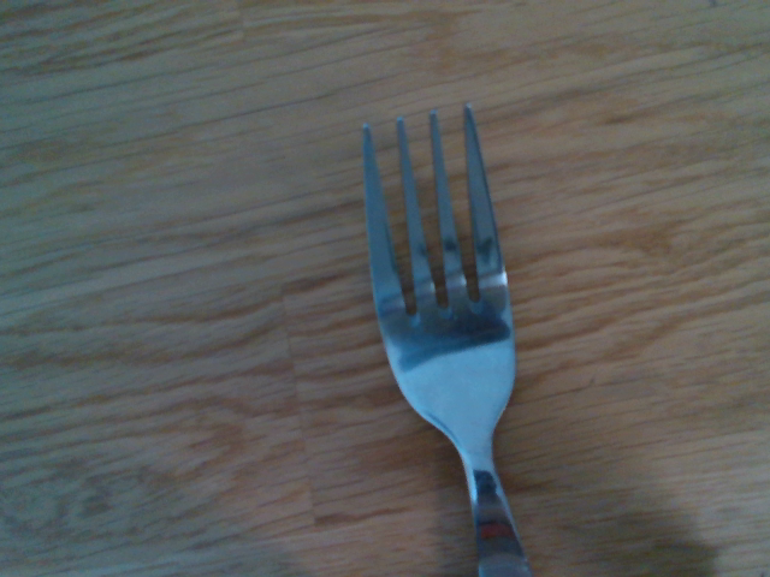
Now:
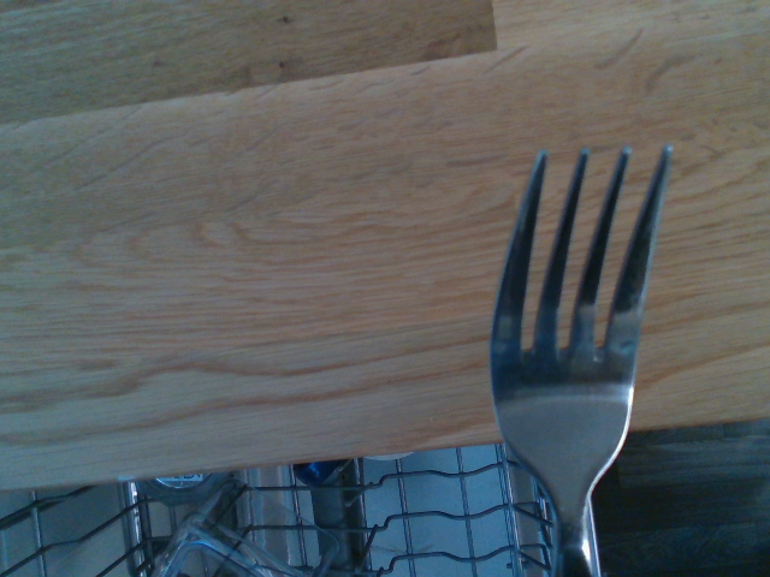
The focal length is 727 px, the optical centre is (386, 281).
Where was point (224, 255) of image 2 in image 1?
out of view
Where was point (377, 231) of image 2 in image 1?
out of view
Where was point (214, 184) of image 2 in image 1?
out of view
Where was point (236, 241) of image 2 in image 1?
out of view
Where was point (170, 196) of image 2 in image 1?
out of view
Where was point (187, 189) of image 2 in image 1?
out of view
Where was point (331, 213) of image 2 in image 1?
out of view
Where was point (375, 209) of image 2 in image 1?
out of view
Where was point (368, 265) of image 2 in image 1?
out of view
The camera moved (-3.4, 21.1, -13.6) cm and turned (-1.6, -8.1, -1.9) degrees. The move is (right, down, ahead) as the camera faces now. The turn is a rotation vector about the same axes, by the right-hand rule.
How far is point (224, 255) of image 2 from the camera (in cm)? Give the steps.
Same point in image 1: out of view, so can't triangulate
Depth ≈ 29.1 cm
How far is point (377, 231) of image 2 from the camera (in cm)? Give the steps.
Same point in image 1: out of view, so can't triangulate
Depth ≈ 28.4 cm
